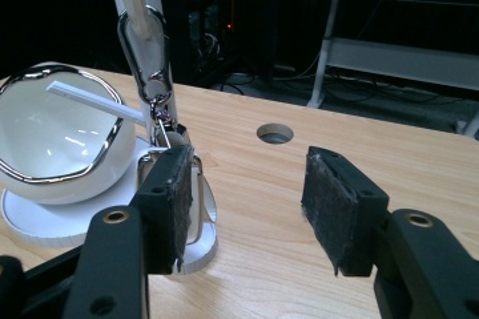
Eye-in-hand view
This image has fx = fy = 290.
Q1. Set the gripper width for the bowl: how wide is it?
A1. It's about 5.2 in across.

